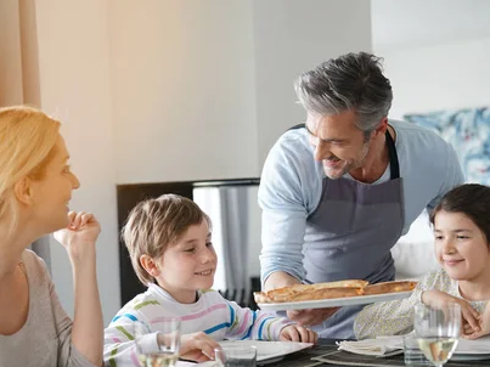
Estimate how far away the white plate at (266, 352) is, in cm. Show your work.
Opposite edges: (219, 343), (312, 346)
Physical size ~ 21.5 cm
Size in the image = sqrt((312 - 219)**2 + (346 - 343)**2) = 93 px
Focal length ~ 910 px
Distance from the camera = focal length * physical size / size in the image = 910 * 21.5 / 93 = 210.4 cm
